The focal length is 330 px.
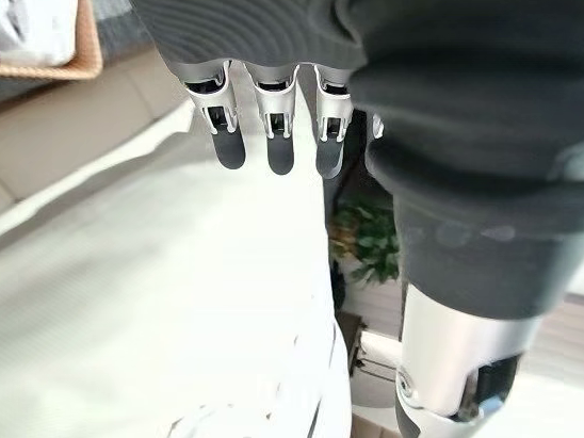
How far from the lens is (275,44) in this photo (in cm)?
7.7

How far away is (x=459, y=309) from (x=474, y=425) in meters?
0.039

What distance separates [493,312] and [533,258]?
0.015 metres

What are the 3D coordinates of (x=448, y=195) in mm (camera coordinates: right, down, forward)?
(28, -4, 60)

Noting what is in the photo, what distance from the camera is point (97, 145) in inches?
20.08

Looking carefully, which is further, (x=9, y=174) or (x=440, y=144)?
(x=9, y=174)

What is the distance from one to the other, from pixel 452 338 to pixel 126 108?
0.601 metres

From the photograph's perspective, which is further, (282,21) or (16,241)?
(16,241)

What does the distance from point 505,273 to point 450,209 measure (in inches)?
0.66

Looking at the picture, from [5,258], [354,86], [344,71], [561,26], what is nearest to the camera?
[561,26]

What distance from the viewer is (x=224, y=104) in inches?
5.86

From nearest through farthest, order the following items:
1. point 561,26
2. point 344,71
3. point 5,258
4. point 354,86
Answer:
point 561,26 → point 354,86 → point 344,71 → point 5,258

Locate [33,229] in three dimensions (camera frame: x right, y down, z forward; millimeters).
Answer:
(-295, 13, 394)

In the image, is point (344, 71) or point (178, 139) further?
point (178, 139)

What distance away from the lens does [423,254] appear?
7.2 centimetres

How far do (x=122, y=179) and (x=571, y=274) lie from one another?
1.655 ft

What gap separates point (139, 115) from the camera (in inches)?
22.68

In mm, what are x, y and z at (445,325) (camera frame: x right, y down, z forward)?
(35, 24, 74)

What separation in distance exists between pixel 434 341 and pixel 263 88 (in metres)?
0.118

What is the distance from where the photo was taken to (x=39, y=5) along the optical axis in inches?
17.62

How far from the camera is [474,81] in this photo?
0.049 metres

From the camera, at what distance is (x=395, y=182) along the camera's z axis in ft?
0.223

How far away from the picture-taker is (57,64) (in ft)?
1.588
